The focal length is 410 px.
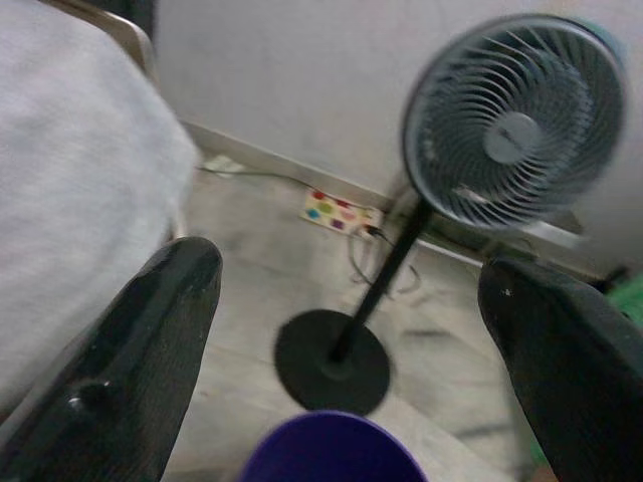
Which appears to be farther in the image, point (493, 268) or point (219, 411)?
point (219, 411)

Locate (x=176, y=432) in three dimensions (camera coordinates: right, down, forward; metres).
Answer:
(-0.029, 0.037, 0.079)

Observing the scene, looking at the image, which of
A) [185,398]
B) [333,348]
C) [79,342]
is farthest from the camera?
[333,348]

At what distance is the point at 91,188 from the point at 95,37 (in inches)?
3.54

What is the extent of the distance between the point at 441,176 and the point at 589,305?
484mm

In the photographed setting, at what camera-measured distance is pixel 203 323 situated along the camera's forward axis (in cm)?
9.0

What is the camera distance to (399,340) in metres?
1.107

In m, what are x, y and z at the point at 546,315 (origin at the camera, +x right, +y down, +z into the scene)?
(0.041, 0.014, 0.076)

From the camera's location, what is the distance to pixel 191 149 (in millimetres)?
263

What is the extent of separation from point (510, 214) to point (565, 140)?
108mm

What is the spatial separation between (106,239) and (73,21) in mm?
119

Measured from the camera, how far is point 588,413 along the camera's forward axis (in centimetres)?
6.5

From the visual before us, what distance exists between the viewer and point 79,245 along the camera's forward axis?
198mm

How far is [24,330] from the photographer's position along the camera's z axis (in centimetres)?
17.9

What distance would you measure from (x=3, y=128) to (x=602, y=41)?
0.544 metres

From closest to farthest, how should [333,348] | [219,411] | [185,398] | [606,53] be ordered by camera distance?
[185,398]
[606,53]
[219,411]
[333,348]

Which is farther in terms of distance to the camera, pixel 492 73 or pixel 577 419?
pixel 492 73

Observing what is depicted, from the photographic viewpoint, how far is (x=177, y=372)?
0.244ft

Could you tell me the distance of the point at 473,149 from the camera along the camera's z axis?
510 mm

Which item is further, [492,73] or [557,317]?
[492,73]

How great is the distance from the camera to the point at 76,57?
0.665 feet

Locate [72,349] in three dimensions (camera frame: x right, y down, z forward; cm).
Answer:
(-3.7, 1.6, 6.0)

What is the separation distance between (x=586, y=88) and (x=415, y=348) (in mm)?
794
